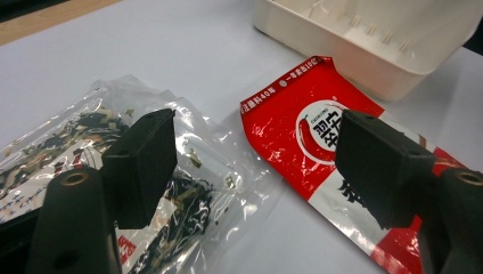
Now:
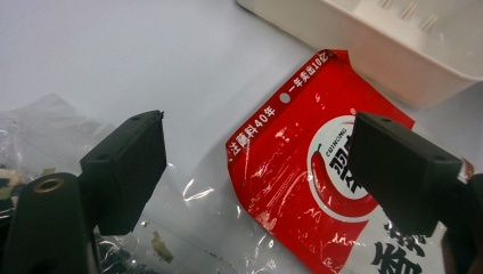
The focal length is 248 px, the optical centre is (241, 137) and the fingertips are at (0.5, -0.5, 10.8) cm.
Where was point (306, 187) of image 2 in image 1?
[294, 138]
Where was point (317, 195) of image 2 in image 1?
[301, 144]
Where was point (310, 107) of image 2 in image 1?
[301, 92]
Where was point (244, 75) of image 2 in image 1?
[256, 72]
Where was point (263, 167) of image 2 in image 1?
[265, 122]
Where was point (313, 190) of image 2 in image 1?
[299, 141]
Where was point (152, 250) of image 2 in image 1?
[189, 159]
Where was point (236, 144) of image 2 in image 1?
[247, 105]
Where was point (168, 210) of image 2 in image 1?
[200, 140]
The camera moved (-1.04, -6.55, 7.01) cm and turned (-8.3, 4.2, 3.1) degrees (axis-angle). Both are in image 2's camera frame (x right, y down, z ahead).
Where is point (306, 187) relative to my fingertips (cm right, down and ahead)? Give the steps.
Match in image 1: (294, 138)
Lens distortion: small
Corrected for the turn = (294, 138) rotated by (8.3, -4.2, -3.1) degrees = (275, 100)
Disparity in y = 100 - 187 = -87 px
Pixels from centre = 100 - 137 = -37 px
Depth = (focal length * move down - pixels from centre * move ahead) / disparity = (248 * (-6.55) - (-37) * 7.01) / (-87) = (-1624.4 - (-259.37)) / (-87) = -1365.03 / (-87) = 15.7 cm
Right of the camera = (x - centre x) * depth / focal length = (306 - 241) * 15.7 / 248 = 4.1 cm
Down from the camera = (y - centre y) * depth / focal length = (187 - 137) * 15.7 / 248 = 3.2 cm
From the fingertips = (right, down, depth) - fingertips = (4.1, 3.2, 15.7) - (0.5, -0.5, 10.8) = (3.6, 3.7, 4.9) cm
Between the fingers? no
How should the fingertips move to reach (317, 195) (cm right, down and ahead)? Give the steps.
Match in image 1: (301, 144)
Lens distortion: small
Corrected for the turn = (301, 144) rotated by (8.3, -4.2, -3.1) degrees = (282, 105)
Disparity in y = 105 - 195 = -90 px
Pixels from centre = 105 - 137 = -32 px
Depth = (focal length * move down - pixels from centre * move ahead) / disparity = (248 * (-6.55) - (-32) * 7.01) / (-90) = (-1624.4 - (-224.32)) / (-90) = -1400.08 / (-90) = 15.6 cm
Right of the camera = (x - centre x) * depth / focal length = (317 - 241) * 15.6 / 248 = 4.8 cm
Down from the camera = (y - centre y) * depth / focal length = (195 - 137) * 15.6 / 248 = 3.6 cm
From the fingertips = (right, down, depth) - fingertips = (4.8, 3.6, 15.6) - (0.5, -0.5, 10.8) = (4.3, 4.1, 4.8) cm
Between the fingers? no
